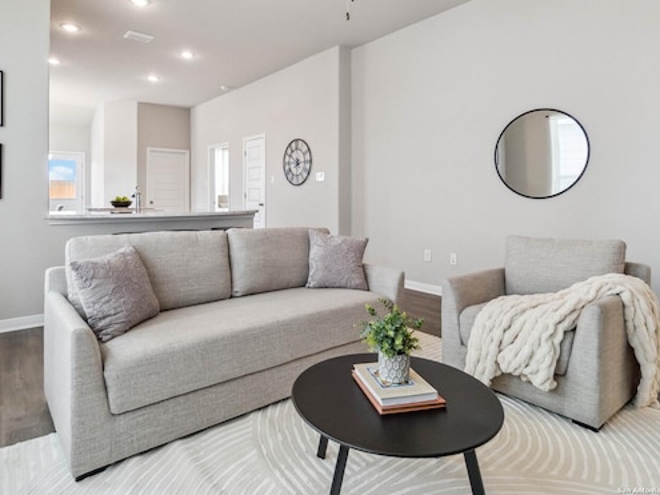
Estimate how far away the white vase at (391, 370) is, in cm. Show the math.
Endpoints: (396, 354), (396, 384)
True size ≈ 10.4 cm
Size in pixels = 384 − 354 = 30 px
Focal length ≈ 420 px
Distance = focal length × true size / size in pixels = 420 × 10.4 / 30 = 145.6 cm
